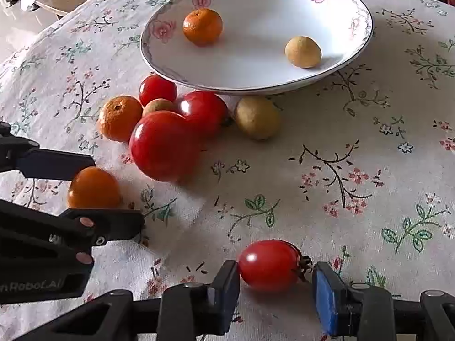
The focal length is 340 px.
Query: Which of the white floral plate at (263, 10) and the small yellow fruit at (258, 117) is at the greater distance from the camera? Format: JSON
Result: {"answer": "white floral plate"}
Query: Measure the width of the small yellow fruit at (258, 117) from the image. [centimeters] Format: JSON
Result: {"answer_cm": 2.7}
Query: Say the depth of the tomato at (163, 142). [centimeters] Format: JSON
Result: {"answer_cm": 17.5}
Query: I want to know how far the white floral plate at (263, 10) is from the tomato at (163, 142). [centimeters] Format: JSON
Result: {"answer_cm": 18.1}
